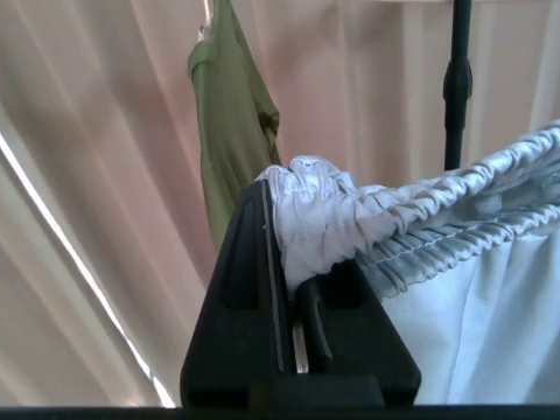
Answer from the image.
How far are pixel (42,211) and pixel (194,23) from each other?
(1) 71.7 cm
(2) 19.9 cm
(3) 136.1 cm
(4) 37.8 cm
Answer:
4
does the camera sit more than 30 cm from pixel (23,177)
(1) No
(2) Yes
Answer:
2
If I'm looking through this camera, how far away is pixel (265,49)?
(1) 34.1 cm
(2) 199.6 cm
(3) 61.4 cm
(4) 110.7 cm
Answer:
3
Compute the depth of pixel (194,23) in camera coordinates.
(1) 54.8 cm
(2) 87.6 cm
Answer:
1
Report the depth value at pixel (42,211).
(1) 105.3 cm
(2) 57.7 cm
(3) 31.6 cm
(4) 192.1 cm
Answer:
2
I need to know: is pixel (40,378) nearer the camera than pixel (140,155) is?
(1) No
(2) Yes
Answer:
1
